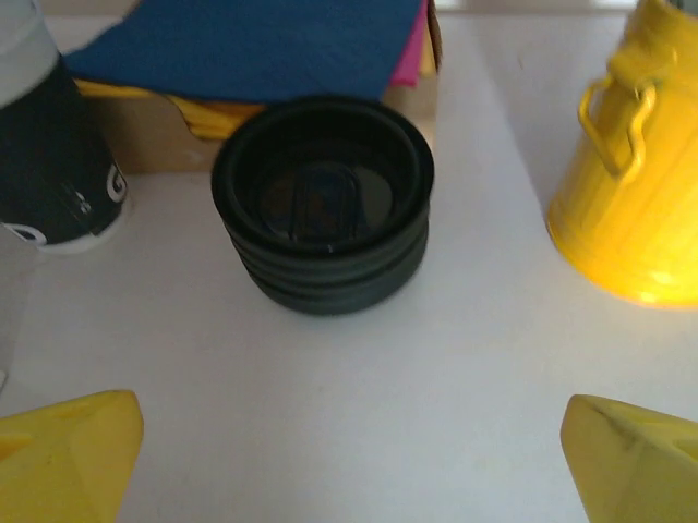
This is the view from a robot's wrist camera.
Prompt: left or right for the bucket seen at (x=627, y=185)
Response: My answer: right.

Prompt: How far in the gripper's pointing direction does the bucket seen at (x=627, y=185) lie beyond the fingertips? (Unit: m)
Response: The bucket seen at (x=627, y=185): 0.090 m.

